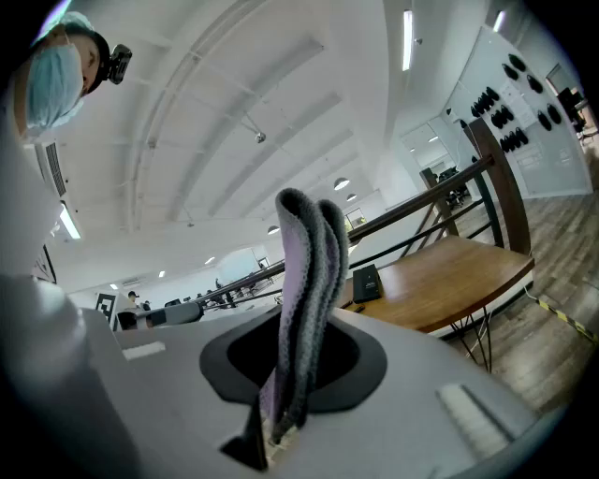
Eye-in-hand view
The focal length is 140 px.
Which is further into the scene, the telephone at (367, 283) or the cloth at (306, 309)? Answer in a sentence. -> Measured from the camera, the farther of the telephone at (367, 283) and the cloth at (306, 309) is the telephone.
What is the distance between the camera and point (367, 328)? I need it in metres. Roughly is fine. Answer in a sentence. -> The estimated depth of point (367, 328) from the camera is 0.07 m.
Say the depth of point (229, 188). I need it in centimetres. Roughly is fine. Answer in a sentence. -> From where the picture was taken, point (229, 188) is about 445 cm away.
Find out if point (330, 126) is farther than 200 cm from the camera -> yes
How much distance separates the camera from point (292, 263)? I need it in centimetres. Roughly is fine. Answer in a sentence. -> The estimated depth of point (292, 263) from the camera is 8 cm.
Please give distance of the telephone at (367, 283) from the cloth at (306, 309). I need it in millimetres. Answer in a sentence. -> A string stretched from the telephone at (367, 283) to the cloth at (306, 309) would measure 864 mm.
